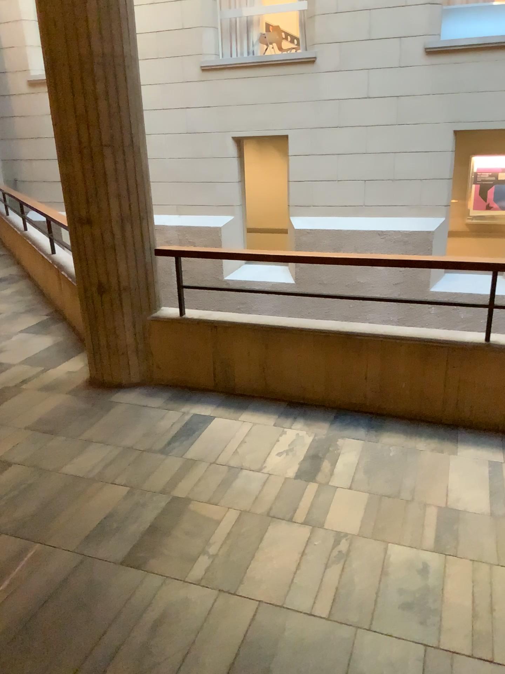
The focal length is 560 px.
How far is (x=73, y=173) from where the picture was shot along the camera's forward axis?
332 cm

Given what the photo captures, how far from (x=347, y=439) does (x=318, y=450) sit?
0.20 meters

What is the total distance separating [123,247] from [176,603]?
2.17m

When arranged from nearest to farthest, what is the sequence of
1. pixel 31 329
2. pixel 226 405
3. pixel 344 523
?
1. pixel 344 523
2. pixel 226 405
3. pixel 31 329

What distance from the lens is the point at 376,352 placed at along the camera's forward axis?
3.22 metres

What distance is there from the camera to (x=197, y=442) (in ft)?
10.0

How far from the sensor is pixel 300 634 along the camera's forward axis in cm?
187

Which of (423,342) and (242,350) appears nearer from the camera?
(423,342)

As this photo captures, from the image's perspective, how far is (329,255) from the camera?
10.3ft

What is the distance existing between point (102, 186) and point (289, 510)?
6.96 ft

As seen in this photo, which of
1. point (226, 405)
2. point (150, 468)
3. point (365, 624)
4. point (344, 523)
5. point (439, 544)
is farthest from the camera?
point (226, 405)

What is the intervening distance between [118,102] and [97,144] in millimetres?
277

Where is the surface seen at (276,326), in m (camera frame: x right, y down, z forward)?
(0.15, -0.02, 3.40)

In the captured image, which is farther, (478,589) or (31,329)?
(31,329)

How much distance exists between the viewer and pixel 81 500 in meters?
2.59

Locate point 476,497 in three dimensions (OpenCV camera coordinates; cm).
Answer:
(101, 75, 250)

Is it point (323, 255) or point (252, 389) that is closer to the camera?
point (323, 255)

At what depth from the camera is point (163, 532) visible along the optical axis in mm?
2369

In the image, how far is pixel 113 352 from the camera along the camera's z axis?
145 inches

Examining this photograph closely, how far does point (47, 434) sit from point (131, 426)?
1.54 ft

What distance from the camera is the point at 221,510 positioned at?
2490 millimetres

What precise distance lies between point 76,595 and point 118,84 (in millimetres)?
2658

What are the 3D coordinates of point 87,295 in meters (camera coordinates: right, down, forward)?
(-1.03, -0.22, 3.50)
